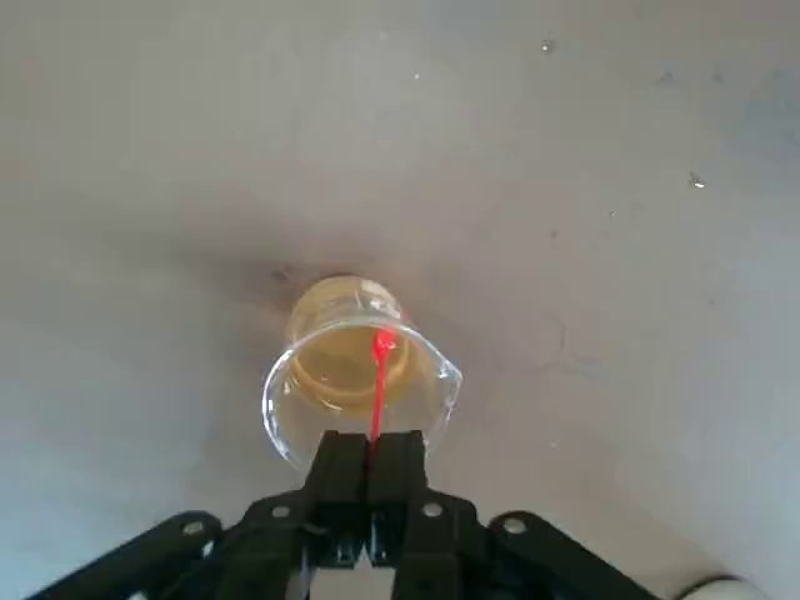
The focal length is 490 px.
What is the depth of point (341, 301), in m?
0.225
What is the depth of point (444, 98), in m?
0.258
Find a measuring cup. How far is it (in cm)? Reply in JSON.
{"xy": [320, 381], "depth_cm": 26.9}
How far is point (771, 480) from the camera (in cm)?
37.3
